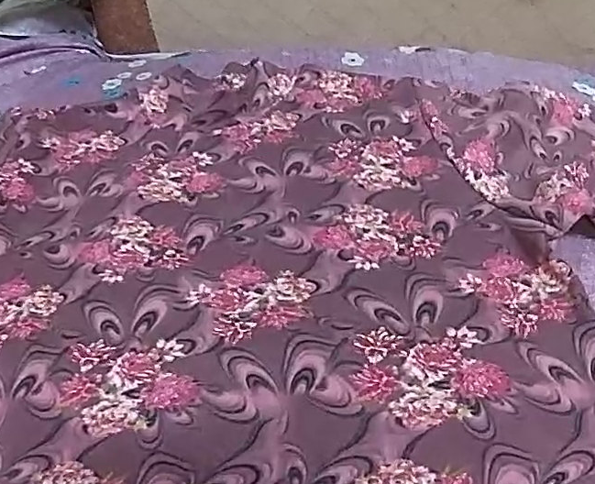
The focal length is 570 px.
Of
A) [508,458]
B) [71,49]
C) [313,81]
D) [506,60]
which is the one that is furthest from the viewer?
[71,49]

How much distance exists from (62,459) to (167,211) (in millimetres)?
184

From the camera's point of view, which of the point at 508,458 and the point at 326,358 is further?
the point at 326,358

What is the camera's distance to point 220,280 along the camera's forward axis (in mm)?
322

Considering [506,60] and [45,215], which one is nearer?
[45,215]

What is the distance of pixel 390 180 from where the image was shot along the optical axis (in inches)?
14.94

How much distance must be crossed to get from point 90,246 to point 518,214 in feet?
0.895

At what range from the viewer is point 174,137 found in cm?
43.8

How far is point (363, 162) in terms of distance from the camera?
0.394 metres

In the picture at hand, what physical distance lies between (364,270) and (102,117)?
28.5 cm

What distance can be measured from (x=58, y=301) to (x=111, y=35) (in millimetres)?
463

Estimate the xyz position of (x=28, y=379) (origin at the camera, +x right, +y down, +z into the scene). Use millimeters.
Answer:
(-145, 70, 274)

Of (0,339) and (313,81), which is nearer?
(0,339)

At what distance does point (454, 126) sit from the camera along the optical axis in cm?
41.1

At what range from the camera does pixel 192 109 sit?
0.464 meters

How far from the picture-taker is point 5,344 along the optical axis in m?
0.295

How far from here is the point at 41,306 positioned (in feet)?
1.035

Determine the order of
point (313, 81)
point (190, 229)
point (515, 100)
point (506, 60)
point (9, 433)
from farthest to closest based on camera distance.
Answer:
point (506, 60), point (313, 81), point (515, 100), point (190, 229), point (9, 433)

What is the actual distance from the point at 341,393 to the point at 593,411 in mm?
124

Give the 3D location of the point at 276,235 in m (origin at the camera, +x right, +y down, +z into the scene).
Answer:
(-0.013, -0.004, 0.349)

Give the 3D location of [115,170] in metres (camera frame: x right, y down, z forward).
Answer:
(-0.137, -0.058, 0.415)

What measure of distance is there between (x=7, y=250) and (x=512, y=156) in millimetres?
362

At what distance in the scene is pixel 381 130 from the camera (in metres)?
0.417
